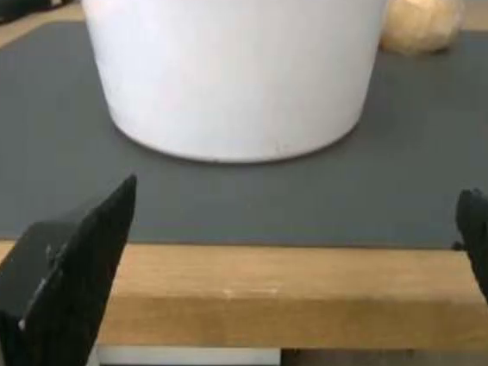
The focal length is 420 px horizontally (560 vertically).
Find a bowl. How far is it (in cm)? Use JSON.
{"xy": [234, 37], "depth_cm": 22.3}
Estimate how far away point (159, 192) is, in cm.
24.4
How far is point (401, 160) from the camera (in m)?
0.281
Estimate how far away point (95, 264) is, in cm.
10.3
